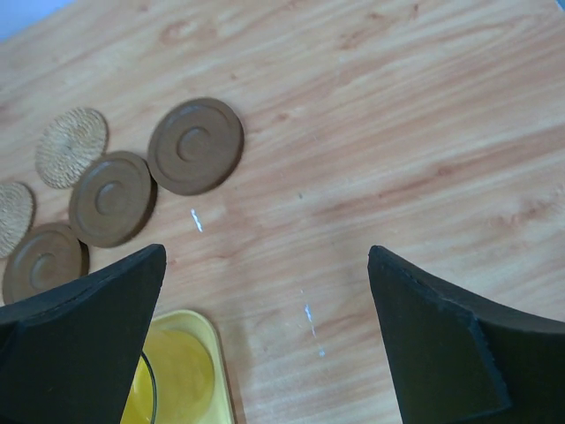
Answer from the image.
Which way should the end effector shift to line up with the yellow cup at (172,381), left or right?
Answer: Relative to my fingers, the yellow cup at (172,381) is on my left.
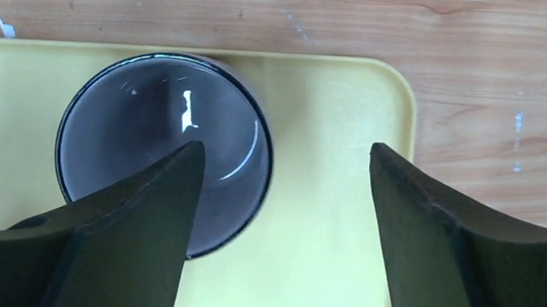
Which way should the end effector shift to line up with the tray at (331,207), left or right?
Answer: Relative to my fingers, the tray at (331,207) is on my right.
